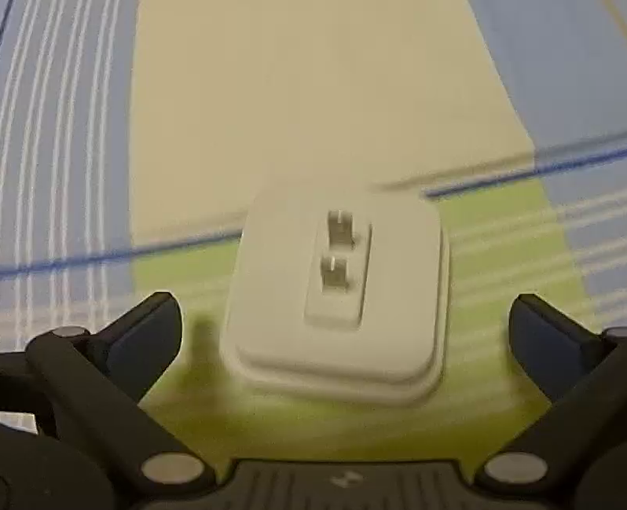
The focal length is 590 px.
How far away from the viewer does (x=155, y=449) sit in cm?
7.0

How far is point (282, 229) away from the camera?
0.545 ft

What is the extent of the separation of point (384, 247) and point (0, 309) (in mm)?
134

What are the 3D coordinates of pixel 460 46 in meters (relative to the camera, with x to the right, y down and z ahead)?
(0.059, -0.083, 0.220)

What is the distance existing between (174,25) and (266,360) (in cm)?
15.3

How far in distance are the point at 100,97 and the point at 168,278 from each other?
0.084m

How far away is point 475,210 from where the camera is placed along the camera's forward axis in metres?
0.194

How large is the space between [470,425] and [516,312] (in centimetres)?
4.4

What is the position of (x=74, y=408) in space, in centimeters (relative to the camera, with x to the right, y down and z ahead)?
(-3.4, 2.3, 7.8)

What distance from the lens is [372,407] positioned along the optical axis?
171 mm

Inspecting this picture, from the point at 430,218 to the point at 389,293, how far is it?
26 millimetres

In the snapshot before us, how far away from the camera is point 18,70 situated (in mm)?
227

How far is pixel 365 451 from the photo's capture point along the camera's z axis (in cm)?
16.6

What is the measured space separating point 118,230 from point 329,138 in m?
0.082

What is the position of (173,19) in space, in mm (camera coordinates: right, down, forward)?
(-61, -99, 232)

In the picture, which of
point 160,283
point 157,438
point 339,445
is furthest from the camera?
point 160,283

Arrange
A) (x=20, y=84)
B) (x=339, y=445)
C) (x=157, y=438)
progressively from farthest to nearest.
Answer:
(x=20, y=84)
(x=339, y=445)
(x=157, y=438)

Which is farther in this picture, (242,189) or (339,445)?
(242,189)

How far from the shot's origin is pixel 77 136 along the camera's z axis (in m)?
0.212

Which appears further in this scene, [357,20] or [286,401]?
[357,20]

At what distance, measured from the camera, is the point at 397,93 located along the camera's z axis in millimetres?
213

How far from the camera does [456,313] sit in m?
0.181

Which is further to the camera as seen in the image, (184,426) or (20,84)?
(20,84)
